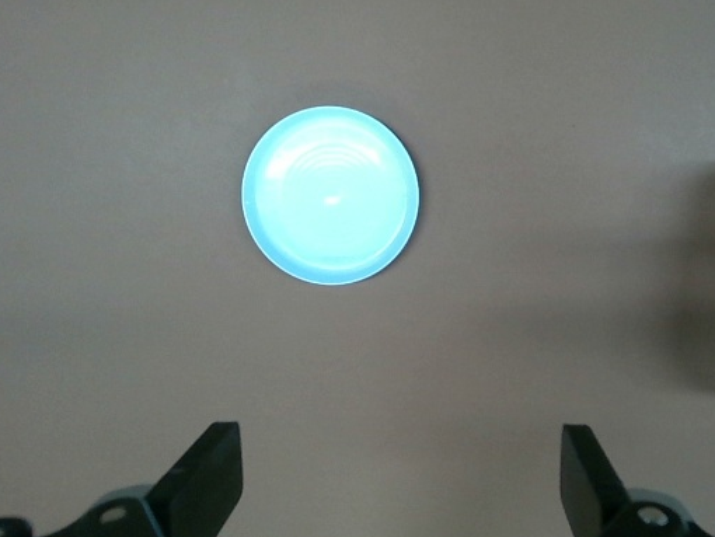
is the gripper right of the blue plate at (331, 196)
(yes/no)
Yes.
In the wrist camera's image, what's the vertical gap between the blue plate and the gripper's pointing direction? Give it in metres.
Moving 0.082m up aligns it.
How far in front of the tool tip does the blue plate sit along the gripper's axis, ignoring sideways offset? Give it in metres.
The blue plate is 0.419m ahead.
